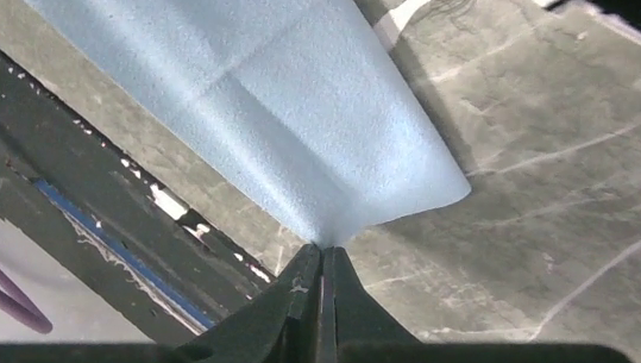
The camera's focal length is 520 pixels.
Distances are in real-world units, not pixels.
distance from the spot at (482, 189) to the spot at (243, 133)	66 millimeters.
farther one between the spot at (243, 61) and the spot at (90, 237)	The spot at (90, 237).
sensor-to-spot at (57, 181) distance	256 millimeters.
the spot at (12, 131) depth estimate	253 millimeters.
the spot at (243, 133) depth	135 millimeters.
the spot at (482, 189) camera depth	139 millimeters.
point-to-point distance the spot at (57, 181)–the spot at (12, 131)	31 millimeters.
